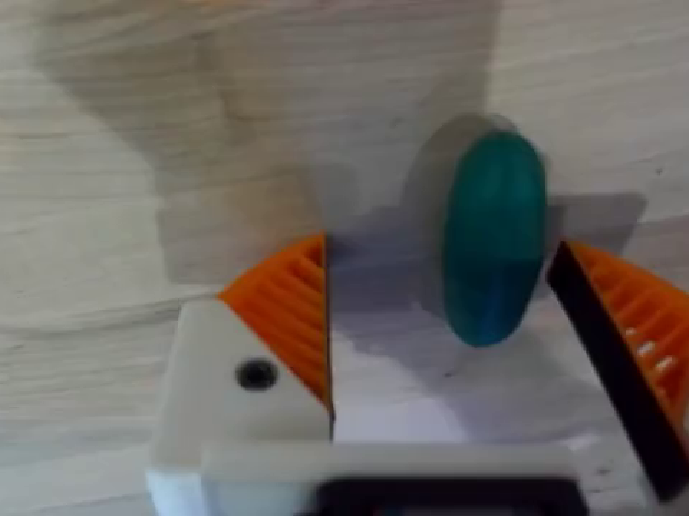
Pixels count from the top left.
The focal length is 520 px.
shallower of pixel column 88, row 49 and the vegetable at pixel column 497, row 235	Pixel column 88, row 49
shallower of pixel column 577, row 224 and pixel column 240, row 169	Pixel column 240, row 169
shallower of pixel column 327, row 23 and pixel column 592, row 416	Pixel column 327, row 23
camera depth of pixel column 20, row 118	0.142 metres
